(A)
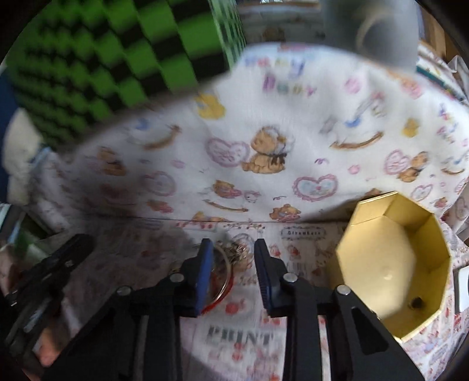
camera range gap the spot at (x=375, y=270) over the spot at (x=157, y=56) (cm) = 6.3
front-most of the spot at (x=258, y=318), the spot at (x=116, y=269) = spot at (x=258, y=318)
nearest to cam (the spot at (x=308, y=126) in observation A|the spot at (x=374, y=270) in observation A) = spot at (x=308, y=126) in observation A
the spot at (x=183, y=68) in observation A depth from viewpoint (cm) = 5.5
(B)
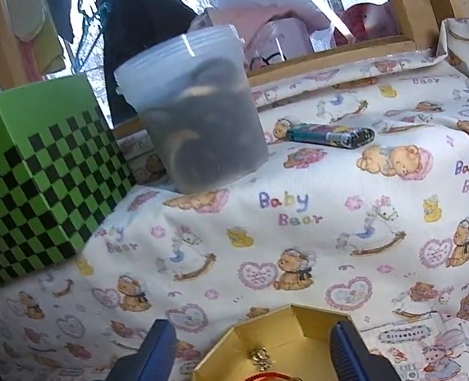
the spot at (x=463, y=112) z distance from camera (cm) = 20.4
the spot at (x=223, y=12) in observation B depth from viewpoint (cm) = 34.2
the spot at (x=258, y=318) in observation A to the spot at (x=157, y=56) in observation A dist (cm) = 17.5
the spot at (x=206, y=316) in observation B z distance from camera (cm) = 24.6
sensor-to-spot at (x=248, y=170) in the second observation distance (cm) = 22.5
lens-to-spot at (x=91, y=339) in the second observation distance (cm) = 27.9
